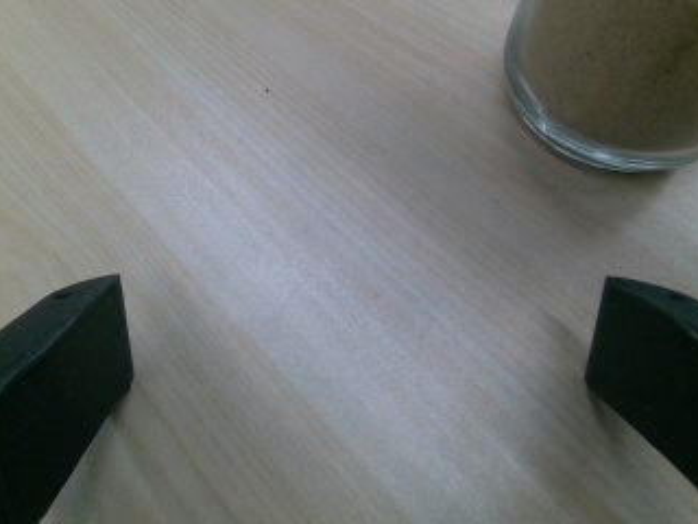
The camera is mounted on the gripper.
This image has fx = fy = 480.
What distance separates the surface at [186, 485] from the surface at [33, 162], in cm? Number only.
8.9

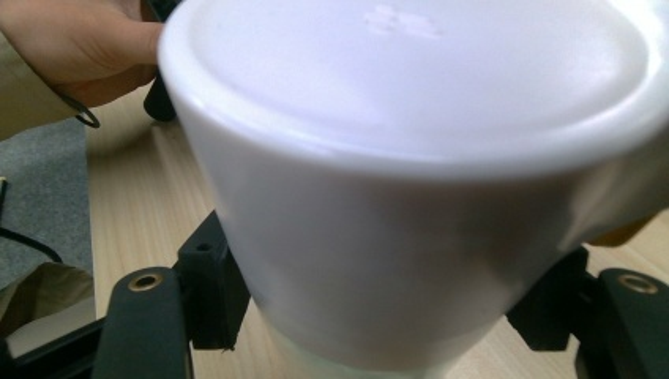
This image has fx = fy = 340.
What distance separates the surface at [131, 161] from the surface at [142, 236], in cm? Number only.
6.0

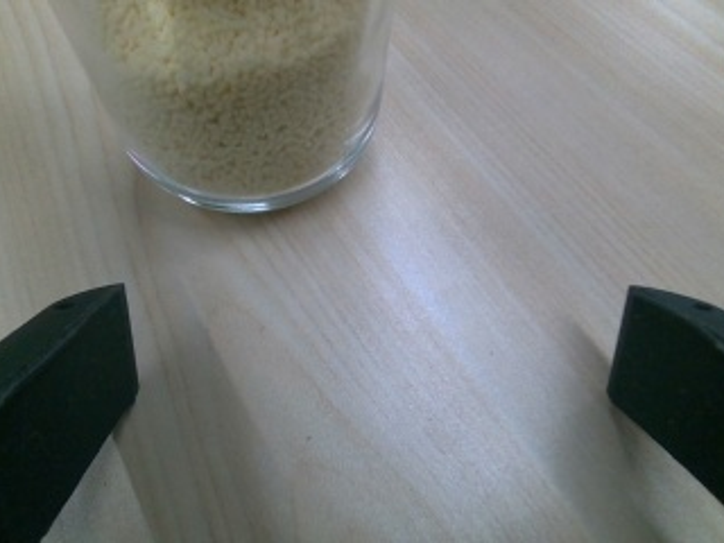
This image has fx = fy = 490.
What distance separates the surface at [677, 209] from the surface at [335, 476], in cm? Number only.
13.5

